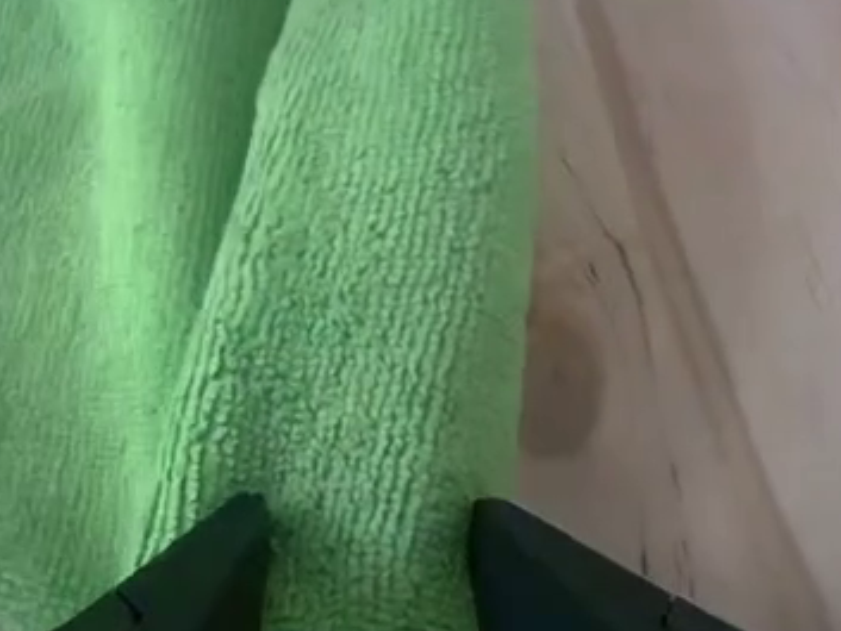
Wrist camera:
(1) How far ahead of the fingertips is the green towel at 179,308, measured along the gripper's pointing direction? No need to be exact. Don't use digits.
Solution: thirty-three millimetres
(2) Should the TCP slide left or right to align with the green towel at 179,308?
Solution: left
